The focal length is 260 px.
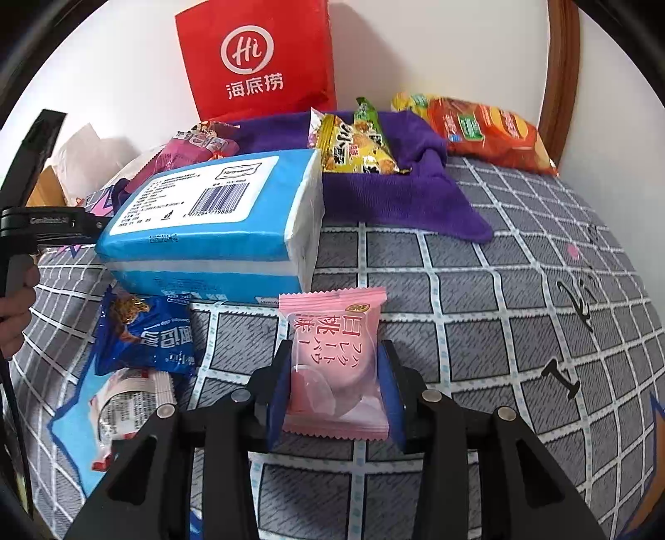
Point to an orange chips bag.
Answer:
(491, 128)

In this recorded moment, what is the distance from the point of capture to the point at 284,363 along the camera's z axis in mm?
96

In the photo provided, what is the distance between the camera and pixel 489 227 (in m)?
0.171

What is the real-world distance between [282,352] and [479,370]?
0.320 feet

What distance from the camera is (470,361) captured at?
4.57 inches

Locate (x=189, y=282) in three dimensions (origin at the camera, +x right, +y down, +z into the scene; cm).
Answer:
(-8.8, 0.0, 13.3)

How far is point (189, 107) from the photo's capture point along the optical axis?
1.260 ft

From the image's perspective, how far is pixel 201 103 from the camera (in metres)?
0.301

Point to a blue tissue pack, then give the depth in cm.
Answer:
(207, 216), 11.1 cm

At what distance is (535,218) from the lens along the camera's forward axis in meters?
0.188

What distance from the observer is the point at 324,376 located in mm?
103

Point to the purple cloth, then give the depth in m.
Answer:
[398, 199], 0.171 m

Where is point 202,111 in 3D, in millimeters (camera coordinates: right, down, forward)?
(-229, -288, 315)

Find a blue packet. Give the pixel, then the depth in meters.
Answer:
(145, 337), 0.105 meters

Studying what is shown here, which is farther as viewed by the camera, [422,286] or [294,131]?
[294,131]

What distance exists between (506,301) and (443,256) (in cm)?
5.3

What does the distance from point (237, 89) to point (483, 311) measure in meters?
0.425

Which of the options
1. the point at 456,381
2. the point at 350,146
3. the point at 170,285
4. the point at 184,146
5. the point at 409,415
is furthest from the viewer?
the point at 184,146

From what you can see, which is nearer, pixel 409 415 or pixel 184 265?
pixel 409 415

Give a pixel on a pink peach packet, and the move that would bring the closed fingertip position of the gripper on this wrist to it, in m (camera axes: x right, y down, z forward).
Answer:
(332,349), offset (-0.003, -0.008, -0.021)

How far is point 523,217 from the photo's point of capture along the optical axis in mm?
188

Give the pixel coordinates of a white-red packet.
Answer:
(128,403)
